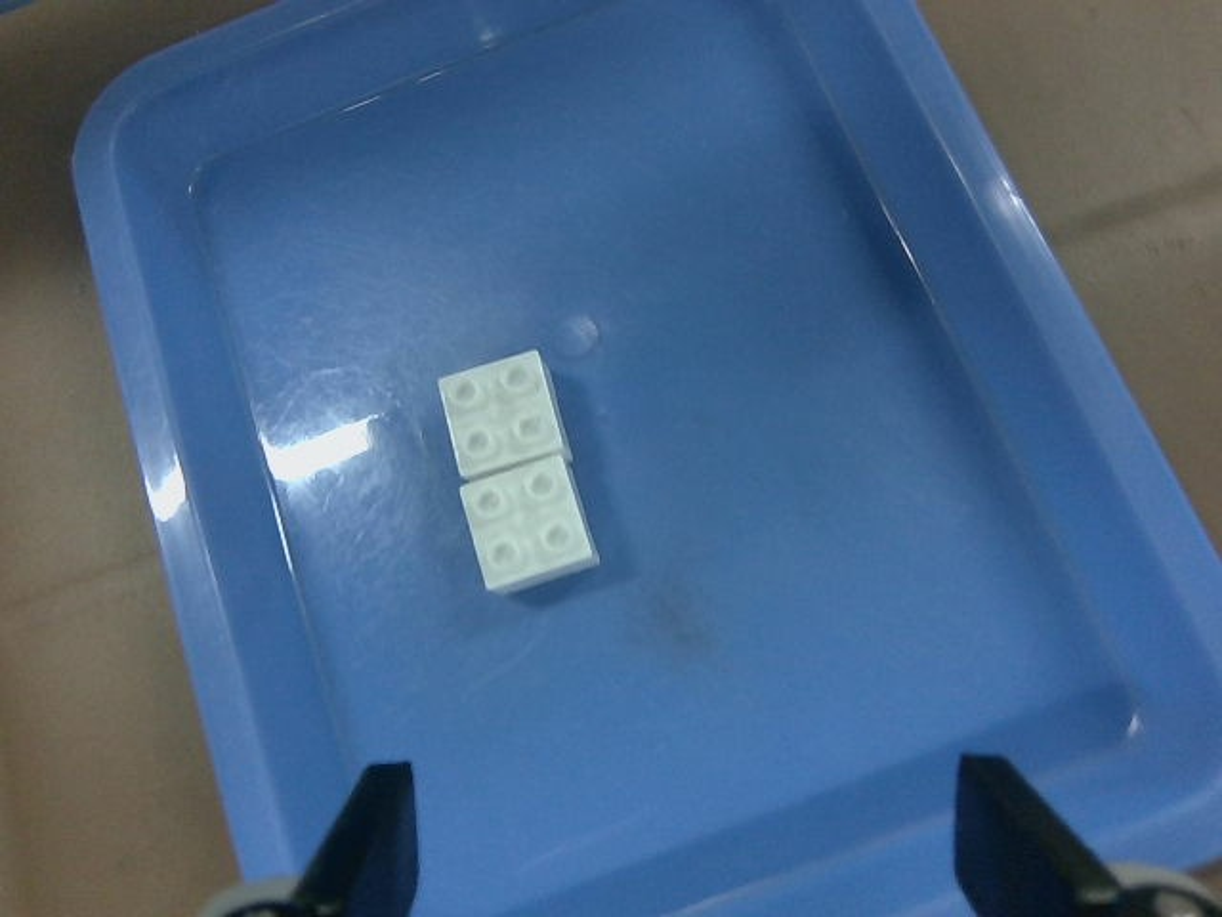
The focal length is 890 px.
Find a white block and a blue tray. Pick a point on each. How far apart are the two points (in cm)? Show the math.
White block: pixel (524, 511), depth ≈ 25.7 cm
Blue tray: pixel (902, 539), depth ≈ 26.2 cm
Difference across the image ≈ 11.1 cm
Depth difference = 26.2 - 25.7 = 0.5 cm
Total distance = sqrt(difference across the image^2 + depth difference^2) = sqrt(11.1^2 + 0.5^2) = 11.1 cm
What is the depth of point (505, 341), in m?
0.291
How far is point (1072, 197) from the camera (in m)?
0.282
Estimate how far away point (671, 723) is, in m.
0.258
